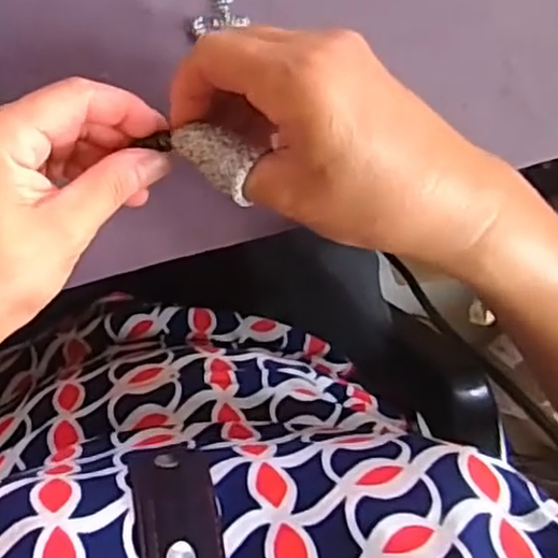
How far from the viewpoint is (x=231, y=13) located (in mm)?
337

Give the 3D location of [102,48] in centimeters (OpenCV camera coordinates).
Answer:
(-8.8, -11.4, 32.5)

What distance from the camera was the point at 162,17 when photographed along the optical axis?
1.081 feet

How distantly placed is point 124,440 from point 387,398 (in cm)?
24.3

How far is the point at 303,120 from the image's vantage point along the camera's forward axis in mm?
245

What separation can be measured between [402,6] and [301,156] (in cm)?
15.6

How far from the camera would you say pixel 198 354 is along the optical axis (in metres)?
0.382

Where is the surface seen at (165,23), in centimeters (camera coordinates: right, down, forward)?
(-5.7, -12.8, 33.0)

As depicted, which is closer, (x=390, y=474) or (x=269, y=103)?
(x=269, y=103)

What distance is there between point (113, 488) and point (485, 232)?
16.5 centimetres

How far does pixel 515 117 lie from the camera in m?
0.380

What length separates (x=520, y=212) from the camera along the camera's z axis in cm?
27.8

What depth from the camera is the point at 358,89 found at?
0.242 m

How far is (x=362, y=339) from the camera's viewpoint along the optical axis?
0.513 metres

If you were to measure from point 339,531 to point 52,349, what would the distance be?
228 millimetres

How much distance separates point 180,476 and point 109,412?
8.0cm

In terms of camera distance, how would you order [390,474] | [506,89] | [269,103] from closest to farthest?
[269,103] → [390,474] → [506,89]

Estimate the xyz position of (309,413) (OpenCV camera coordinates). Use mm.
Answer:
(12, 65, 359)

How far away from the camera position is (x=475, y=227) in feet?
0.866

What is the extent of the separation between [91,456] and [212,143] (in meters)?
0.141

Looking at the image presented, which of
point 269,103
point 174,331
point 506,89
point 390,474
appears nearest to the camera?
point 269,103
